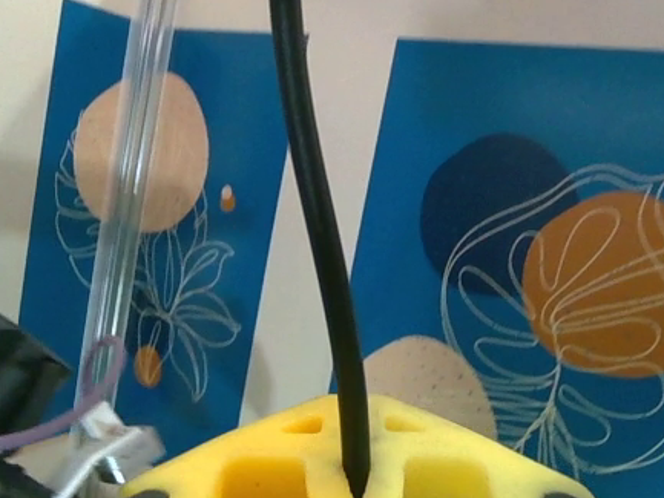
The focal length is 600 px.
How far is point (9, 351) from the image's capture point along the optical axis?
0.393m

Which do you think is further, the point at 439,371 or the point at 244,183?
the point at 244,183

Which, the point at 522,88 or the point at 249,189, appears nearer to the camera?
the point at 522,88

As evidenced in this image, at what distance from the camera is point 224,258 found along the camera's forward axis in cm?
78.9

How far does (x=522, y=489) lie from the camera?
6.6 cm

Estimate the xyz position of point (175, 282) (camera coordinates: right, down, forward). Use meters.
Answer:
(-0.217, 0.046, 0.846)

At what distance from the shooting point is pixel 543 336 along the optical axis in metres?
0.547

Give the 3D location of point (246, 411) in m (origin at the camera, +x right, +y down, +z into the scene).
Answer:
(-0.107, 0.202, 0.768)

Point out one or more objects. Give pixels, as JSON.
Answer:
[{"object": "black cable", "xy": [304, 150]}]

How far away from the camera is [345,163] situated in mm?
675

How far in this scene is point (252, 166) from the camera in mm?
758

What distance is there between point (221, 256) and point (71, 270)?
23.3 centimetres

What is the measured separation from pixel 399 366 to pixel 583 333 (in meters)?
0.193

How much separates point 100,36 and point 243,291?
39.7cm

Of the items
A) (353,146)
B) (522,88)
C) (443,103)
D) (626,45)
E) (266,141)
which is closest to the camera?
(626,45)

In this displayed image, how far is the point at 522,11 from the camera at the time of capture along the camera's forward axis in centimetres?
55.3

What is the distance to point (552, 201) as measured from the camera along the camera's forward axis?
54.0 centimetres

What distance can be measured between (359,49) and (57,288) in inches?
20.85
